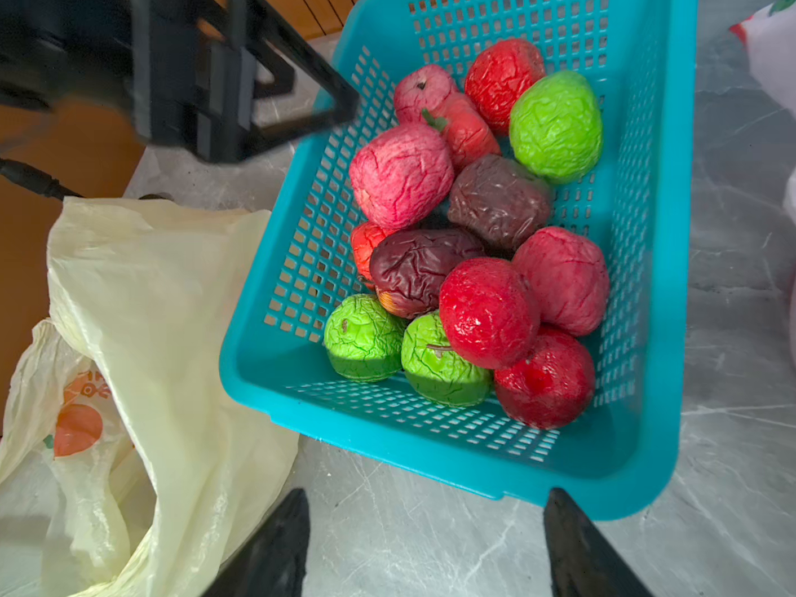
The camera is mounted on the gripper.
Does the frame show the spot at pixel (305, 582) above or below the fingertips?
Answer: below
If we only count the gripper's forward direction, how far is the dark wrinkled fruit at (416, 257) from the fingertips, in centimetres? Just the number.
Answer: 19
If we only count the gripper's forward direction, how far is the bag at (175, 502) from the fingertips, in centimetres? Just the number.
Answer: 9
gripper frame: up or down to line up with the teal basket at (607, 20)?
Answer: up
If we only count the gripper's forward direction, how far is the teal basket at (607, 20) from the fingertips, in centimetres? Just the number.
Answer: 30
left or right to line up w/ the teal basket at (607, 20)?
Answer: right
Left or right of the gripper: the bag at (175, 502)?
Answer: left
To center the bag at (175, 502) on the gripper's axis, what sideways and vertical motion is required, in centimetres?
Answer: left: 15, down: 12
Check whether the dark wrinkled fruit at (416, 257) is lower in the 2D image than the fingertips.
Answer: no
